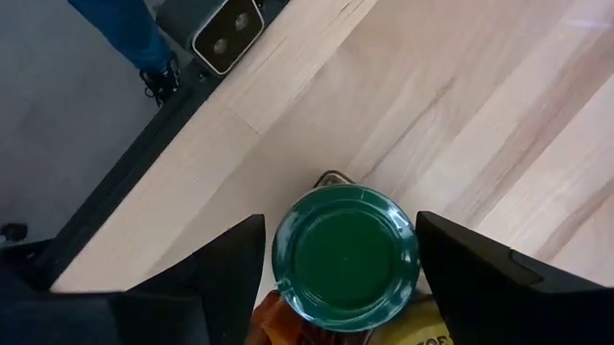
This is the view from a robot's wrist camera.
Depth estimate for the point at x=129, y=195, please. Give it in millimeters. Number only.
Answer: 202
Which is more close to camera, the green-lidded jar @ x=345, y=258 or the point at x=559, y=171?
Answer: green-lidded jar @ x=345, y=258
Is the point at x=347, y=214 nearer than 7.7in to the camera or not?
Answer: Yes
